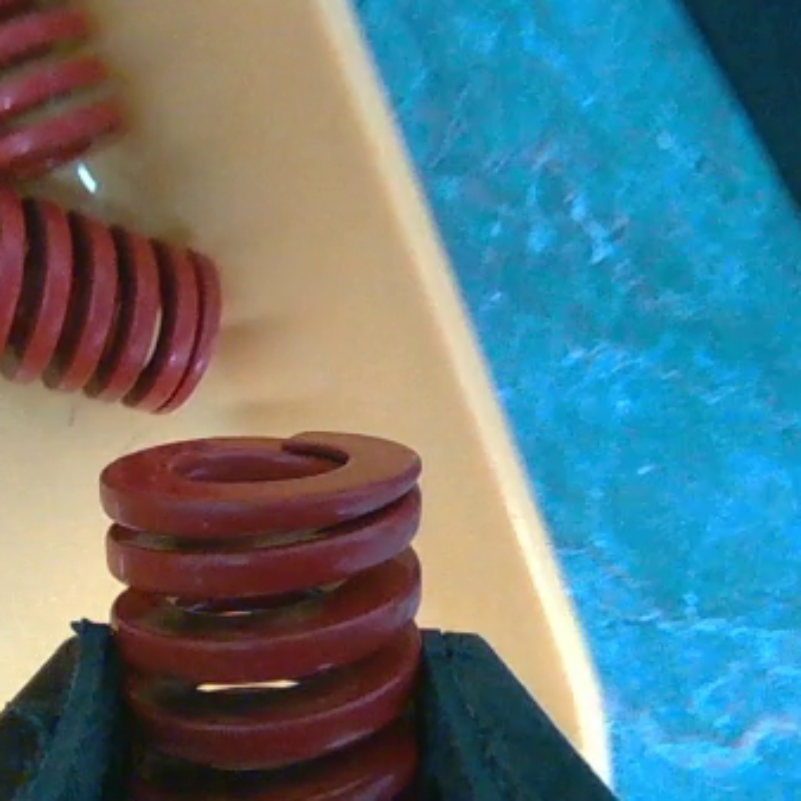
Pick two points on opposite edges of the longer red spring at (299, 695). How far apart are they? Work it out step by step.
Real size ≈ 2.6 cm
Edges: (127, 696), (412, 695)
Size in pixels = √((412 − 127)² + (696 − 695)²) = 285 px
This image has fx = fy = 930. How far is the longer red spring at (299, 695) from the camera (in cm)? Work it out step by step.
Distance = focal length × real size / size in pixels = 930 × 2.6 / 285 = 8.5 cm
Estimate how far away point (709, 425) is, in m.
0.28
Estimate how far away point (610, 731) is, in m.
0.25
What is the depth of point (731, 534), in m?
0.28
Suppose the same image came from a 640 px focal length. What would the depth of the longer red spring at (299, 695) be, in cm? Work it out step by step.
Distance = focal length × real size / size in pixels = 640 × 2.6 / 285 = 5.8 cm
